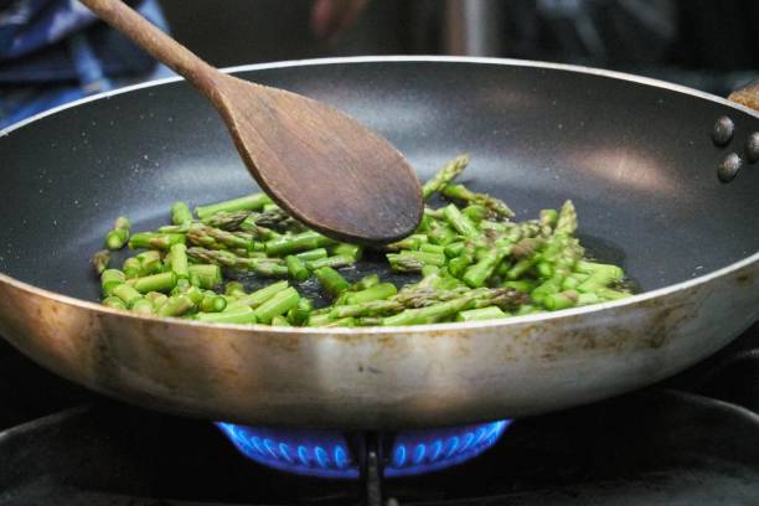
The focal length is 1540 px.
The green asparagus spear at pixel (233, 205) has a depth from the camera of 64 cm.
